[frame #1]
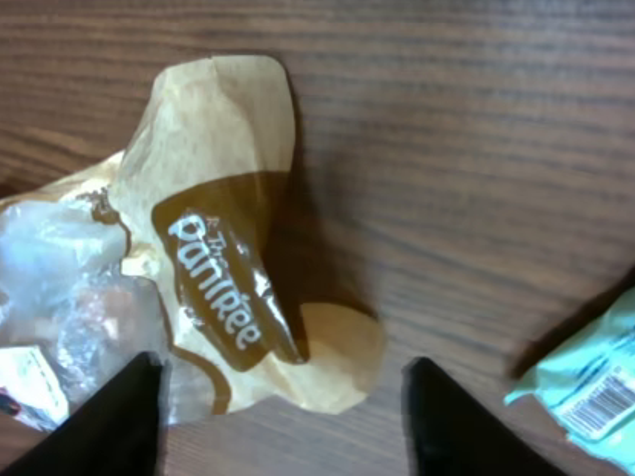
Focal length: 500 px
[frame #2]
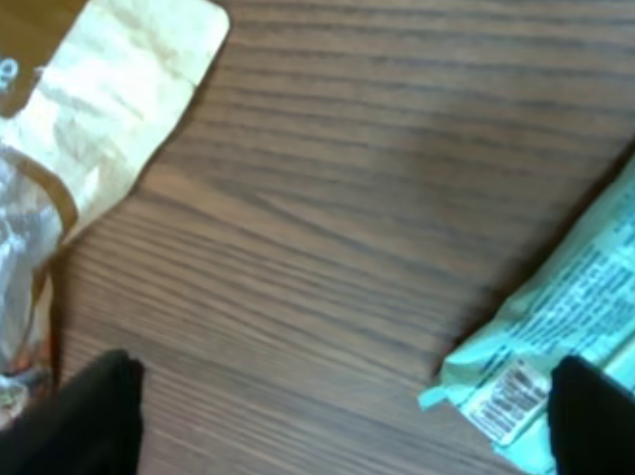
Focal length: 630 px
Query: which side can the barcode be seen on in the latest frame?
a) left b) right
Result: b
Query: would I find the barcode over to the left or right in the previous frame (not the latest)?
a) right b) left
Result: a
